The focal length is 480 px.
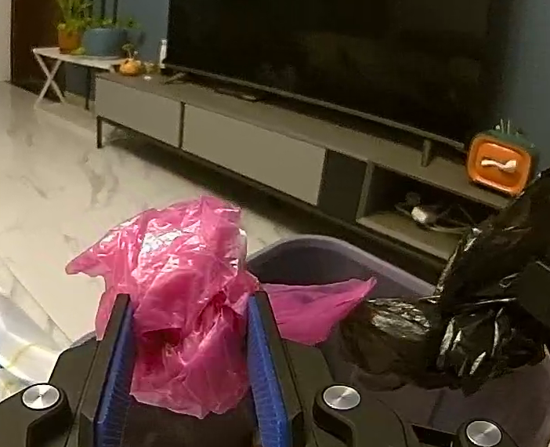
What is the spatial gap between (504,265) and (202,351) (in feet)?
0.319

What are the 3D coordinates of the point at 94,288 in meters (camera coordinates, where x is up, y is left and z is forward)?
(-0.188, 0.497, 1.256)

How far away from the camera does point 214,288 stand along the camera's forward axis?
0.388ft

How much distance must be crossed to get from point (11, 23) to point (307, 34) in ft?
11.040

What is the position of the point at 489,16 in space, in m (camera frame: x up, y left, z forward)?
(0.593, -0.664, 1.230)

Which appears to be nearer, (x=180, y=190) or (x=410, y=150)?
(x=410, y=150)

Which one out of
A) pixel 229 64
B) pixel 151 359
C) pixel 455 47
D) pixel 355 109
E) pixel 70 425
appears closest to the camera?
pixel 70 425

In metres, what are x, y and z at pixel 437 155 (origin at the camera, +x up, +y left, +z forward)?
(0.209, -0.531, 1.476)

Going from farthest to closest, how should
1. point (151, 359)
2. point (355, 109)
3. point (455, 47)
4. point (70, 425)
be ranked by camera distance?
point (355, 109), point (455, 47), point (151, 359), point (70, 425)

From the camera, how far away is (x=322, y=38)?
5.322 feet

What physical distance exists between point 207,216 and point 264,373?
0.175 ft

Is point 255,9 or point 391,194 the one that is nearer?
point 391,194

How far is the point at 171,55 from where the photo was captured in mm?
2128

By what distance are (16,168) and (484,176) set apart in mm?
1889

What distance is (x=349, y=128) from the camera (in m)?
1.667

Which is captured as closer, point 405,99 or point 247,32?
point 405,99

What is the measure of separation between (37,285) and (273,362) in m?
1.320

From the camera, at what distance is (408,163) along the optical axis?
1.378m

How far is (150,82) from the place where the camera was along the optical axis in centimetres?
208.4

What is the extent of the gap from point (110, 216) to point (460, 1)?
1395mm

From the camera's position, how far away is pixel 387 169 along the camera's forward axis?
134.2 cm

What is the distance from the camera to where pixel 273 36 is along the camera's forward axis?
175.7 centimetres

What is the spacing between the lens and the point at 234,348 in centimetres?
11.7
